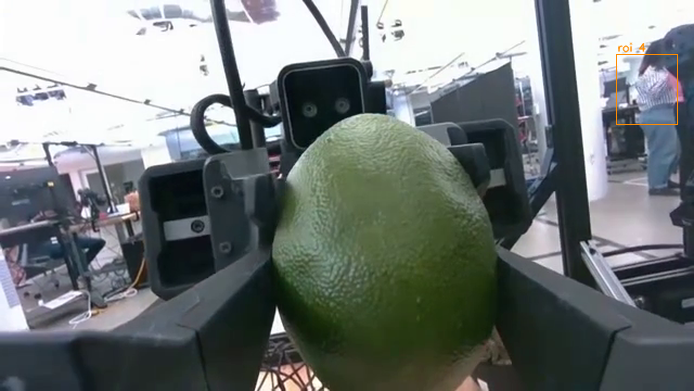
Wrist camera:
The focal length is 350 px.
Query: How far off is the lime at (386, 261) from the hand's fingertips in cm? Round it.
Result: 3
